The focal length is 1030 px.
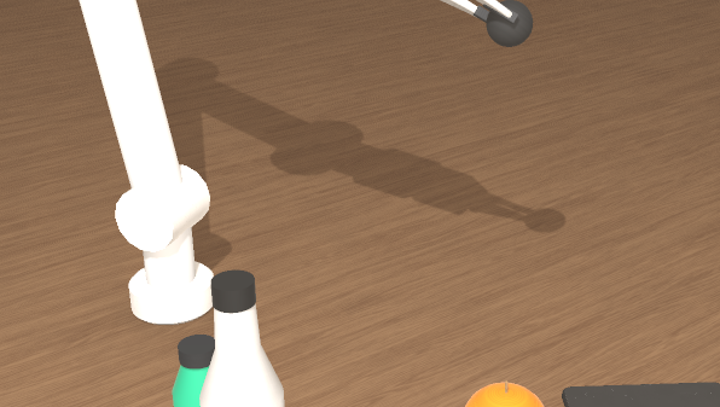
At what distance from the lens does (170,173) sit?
1062 millimetres

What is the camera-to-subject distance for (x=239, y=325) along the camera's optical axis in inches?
27.86

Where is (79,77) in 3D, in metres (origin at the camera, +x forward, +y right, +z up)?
(1.911, -0.518, 0.232)

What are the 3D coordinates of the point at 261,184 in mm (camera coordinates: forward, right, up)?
(1442, -137, 27)

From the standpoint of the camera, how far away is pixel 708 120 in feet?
5.372

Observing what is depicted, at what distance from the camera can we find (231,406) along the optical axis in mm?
720

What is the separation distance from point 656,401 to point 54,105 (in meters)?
1.198

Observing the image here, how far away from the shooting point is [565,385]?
98.3cm

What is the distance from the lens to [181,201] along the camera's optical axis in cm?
106.5

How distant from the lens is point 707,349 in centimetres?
103.2

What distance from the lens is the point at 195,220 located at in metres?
1.094
